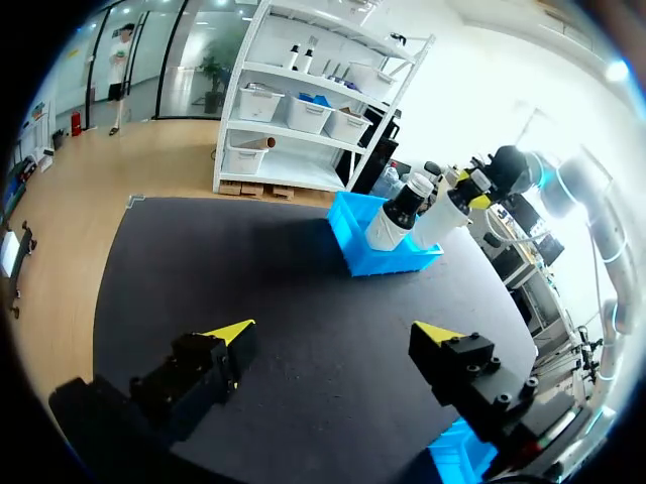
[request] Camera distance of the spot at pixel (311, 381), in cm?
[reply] 23.1 cm
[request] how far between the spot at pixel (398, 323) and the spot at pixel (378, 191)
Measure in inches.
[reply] 75.3 in
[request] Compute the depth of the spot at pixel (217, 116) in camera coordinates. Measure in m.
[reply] 2.050 m
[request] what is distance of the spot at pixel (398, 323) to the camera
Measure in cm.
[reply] 35.2 cm
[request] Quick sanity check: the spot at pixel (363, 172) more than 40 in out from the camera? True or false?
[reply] true
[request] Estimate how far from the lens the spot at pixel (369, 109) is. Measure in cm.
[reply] 161.2 cm
